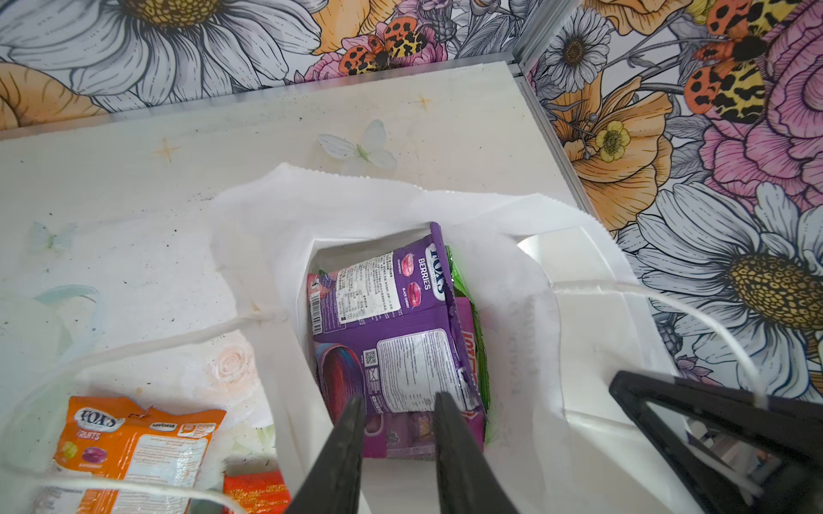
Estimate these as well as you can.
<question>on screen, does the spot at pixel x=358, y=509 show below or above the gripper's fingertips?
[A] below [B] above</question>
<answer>[A] below</answer>
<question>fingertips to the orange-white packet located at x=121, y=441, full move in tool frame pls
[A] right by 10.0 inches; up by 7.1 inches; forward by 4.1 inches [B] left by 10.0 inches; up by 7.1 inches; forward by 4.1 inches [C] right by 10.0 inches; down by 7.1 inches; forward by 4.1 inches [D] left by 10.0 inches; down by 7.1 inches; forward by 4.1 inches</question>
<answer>[D] left by 10.0 inches; down by 7.1 inches; forward by 4.1 inches</answer>
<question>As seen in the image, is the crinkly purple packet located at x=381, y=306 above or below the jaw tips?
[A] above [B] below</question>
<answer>[A] above</answer>
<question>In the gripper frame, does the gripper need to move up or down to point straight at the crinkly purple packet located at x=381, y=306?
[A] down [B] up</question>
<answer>[A] down</answer>
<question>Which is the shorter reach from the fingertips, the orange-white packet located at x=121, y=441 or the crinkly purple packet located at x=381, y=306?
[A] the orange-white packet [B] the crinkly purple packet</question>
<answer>[B] the crinkly purple packet</answer>
